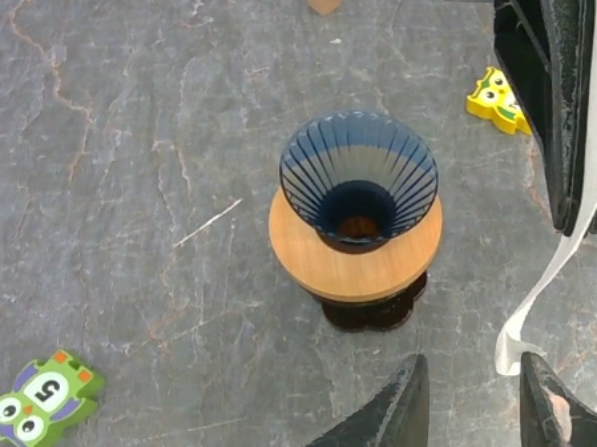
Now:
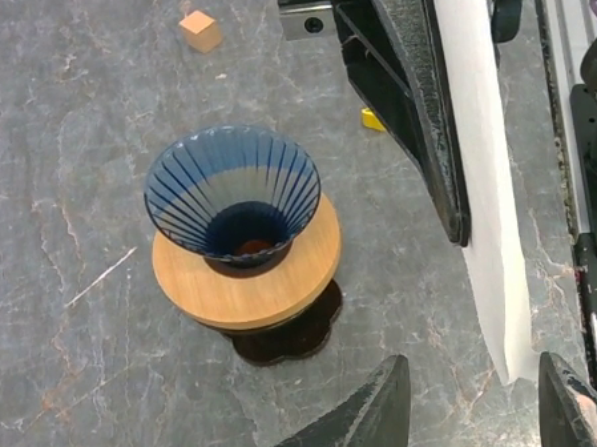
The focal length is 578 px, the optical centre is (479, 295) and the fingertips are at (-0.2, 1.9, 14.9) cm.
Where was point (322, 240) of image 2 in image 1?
[426, 230]
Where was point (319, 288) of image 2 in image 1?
[416, 274]
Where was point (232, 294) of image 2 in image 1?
[337, 268]
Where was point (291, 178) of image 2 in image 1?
[409, 168]
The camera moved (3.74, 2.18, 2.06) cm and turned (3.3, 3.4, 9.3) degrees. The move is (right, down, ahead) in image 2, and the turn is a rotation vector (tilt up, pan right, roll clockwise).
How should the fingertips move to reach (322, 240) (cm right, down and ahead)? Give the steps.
Match in image 1: (426, 230)
Lens distortion: small
With the camera's turn undone = (426, 230) rotated by (-3.3, -3.4, -9.3) degrees = (384, 275)
Shift in x = 384 − 322 = 62 px
Pixels from centre = 384 − 479 = -95 px
Depth = (focal length × move right − pixels from centre × move ahead) ÷ shift = (578 × 3.74 − (-95) × 2.06) ÷ 62 = (2161.72 − (-195.7)) ÷ 62 = 2357.42 ÷ 62 = 38.0 cm
Right of the camera = (x − centre x) × depth ÷ focal length = (322 − 479) × 38.0 ÷ 578 = -10.3 cm
Down from the camera = (y − centre y) × depth ÷ focal length = (240 − 295) × 38.0 ÷ 578 = -3.6 cm
Offset = (right, down, depth) − fingertips = (-10.3, -3.6, 38.0) − (-0.2, 1.9, 14.9) = (-10.1, -5.5, 23.1) cm
Between the fingers? no
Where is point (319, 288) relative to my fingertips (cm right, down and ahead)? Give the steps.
Match in image 1: (416, 274)
Lens distortion: small
With the camera's turn undone = (416, 274) rotated by (-3.3, -3.4, -9.3) degrees = (381, 320)
Shift in x = 381 − 319 = 62 px
Pixels from centre = 381 − 479 = -98 px
Depth = (focal length × move right − pixels from centre × move ahead) ÷ shift = (578 × 3.74 − (-98) × 2.06) ÷ 62 = (2161.72 − (-201.88)) ÷ 62 = 2363.6 ÷ 62 = 38.1 cm
Right of the camera = (x − centre x) × depth ÷ focal length = (319 − 479) × 38.1 ÷ 578 = -10.5 cm
Down from the camera = (y − centre y) × depth ÷ focal length = (288 − 295) × 38.1 ÷ 578 = -0.5 cm
Offset = (right, down, depth) − fingertips = (-10.5, -0.5, 38.1) − (-0.2, 1.9, 14.9) = (-10.3, -2.4, 23.2) cm
Between the fingers? no
